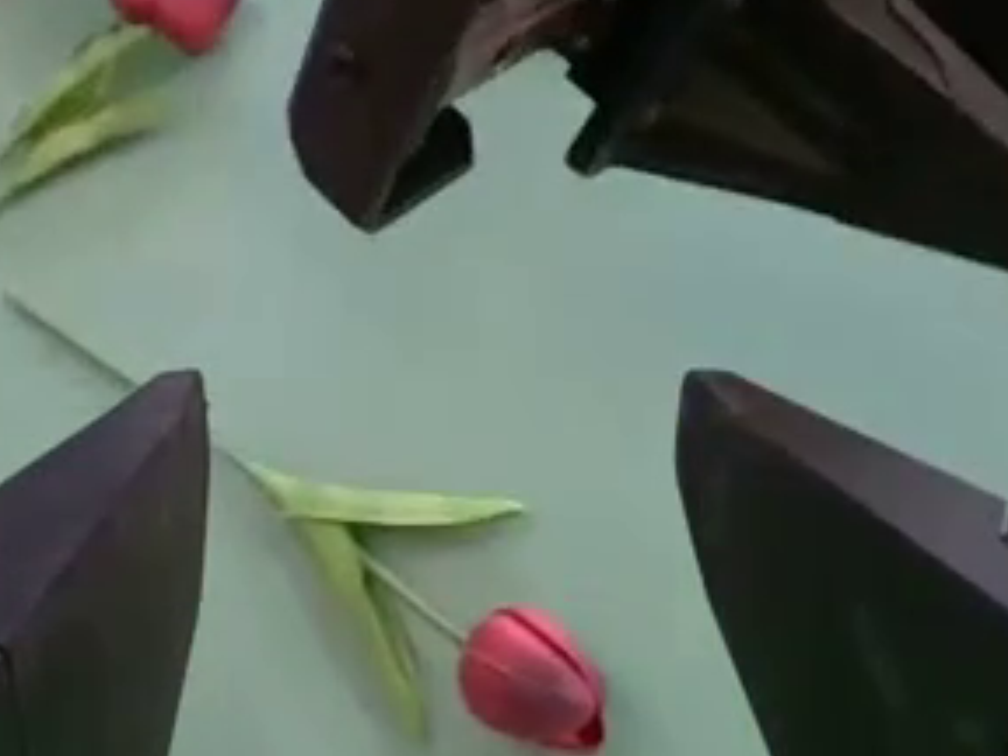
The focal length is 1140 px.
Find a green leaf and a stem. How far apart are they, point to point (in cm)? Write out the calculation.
Green leaf: pixel (327, 537), depth: about 38.6 cm
Stem: pixel (404, 593), depth: about 36.8 cm
Difference across the image: about 2.9 cm
Depth difference = 38.6 - 36.8 = 1.8 cm
Distance = sqrt(difference across the image^2 + depth difference^2) = sqrt(2.9^2 + 1.8^2) = 3.4 cm
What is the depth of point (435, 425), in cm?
40.4
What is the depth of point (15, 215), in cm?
56.6
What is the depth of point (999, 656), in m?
0.063
